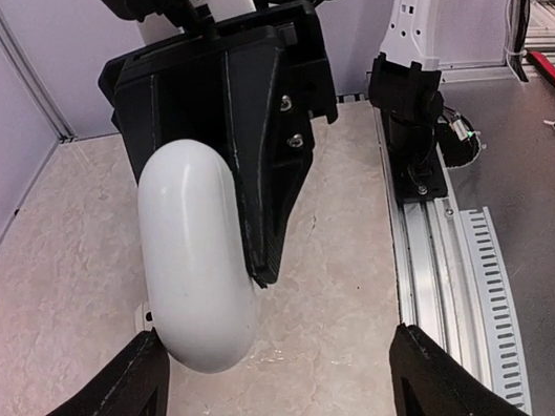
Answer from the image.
The fingertips will meet the rounded white form seen at <199, 284> after a gripper-frame move of 2 cm left, 2 cm up and 0 cm forward.
